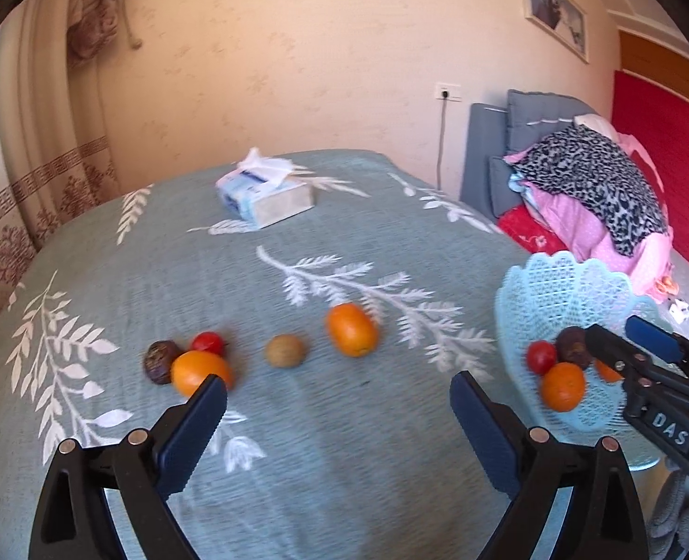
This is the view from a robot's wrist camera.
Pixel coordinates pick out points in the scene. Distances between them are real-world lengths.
[INFO] the spot at pixel column 129, row 222 distance from the spot at pixel column 287, row 442: 44.9 centimetres
[INFO] the spot at pixel column 469, row 405 distance from viewpoint: 8.8 centimetres
[INFO] 3D distance between the spot at pixel column 418, row 286 and the spot at pixel column 548, row 335: 14.2 centimetres
[INFO] camera-to-spot at pixel column 548, row 335 distance: 22.0 centimetres
[INFO] the spot at pixel column 287, row 442 vs the spot at pixel column 225, row 157 farther: The spot at pixel column 225, row 157
